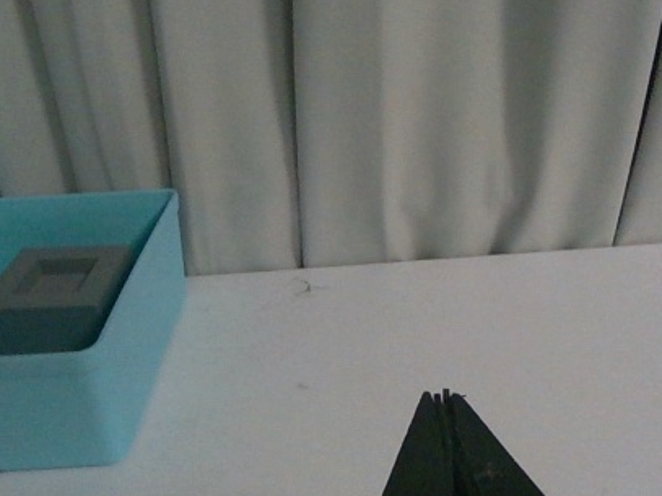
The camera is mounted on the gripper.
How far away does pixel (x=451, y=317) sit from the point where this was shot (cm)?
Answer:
57.6 centimeters
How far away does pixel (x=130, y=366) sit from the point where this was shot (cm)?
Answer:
45.4 centimeters
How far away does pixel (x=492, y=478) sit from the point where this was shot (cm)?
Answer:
7.6 centimeters
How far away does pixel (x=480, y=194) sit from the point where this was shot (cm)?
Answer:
63.1 centimeters
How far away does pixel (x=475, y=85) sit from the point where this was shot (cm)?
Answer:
56.9 centimeters
